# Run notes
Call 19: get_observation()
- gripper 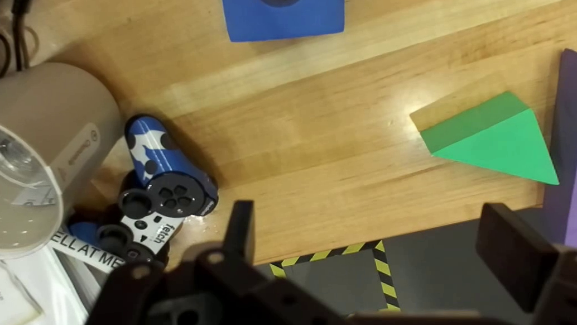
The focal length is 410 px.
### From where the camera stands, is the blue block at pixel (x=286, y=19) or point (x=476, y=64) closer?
blue block at pixel (x=286, y=19)

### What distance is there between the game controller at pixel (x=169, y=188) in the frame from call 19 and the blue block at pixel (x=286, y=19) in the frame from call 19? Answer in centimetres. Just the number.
15.5

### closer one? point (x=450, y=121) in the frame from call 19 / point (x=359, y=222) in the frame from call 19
point (x=450, y=121) in the frame from call 19

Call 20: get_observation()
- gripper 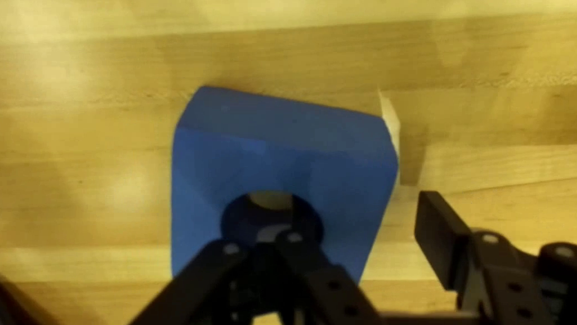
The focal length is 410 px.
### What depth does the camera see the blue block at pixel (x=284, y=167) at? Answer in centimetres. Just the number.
13.5

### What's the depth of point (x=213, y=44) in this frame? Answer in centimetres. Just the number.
15.2

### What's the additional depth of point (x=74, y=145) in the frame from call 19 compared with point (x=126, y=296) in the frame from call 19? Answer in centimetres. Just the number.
15.9

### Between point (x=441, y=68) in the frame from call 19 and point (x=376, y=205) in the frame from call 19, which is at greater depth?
point (x=376, y=205) in the frame from call 19

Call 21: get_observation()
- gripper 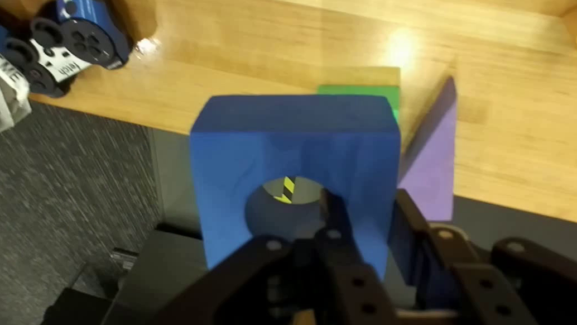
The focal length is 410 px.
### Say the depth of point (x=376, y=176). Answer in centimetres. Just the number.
14.9

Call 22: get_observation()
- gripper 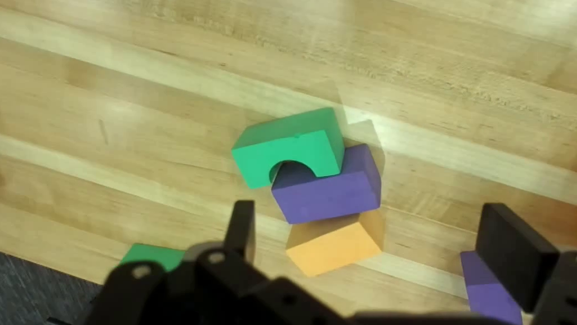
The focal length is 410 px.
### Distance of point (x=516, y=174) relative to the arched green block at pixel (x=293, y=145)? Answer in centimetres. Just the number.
16.8

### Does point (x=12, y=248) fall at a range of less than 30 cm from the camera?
Nope

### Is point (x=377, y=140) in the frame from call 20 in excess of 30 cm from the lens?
Nope

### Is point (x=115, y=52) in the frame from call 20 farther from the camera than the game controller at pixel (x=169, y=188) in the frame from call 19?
Nope

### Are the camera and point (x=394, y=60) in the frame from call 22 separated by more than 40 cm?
Nope

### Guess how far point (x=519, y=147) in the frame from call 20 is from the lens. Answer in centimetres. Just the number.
16.6

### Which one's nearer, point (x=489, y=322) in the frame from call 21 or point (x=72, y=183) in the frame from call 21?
point (x=489, y=322) in the frame from call 21

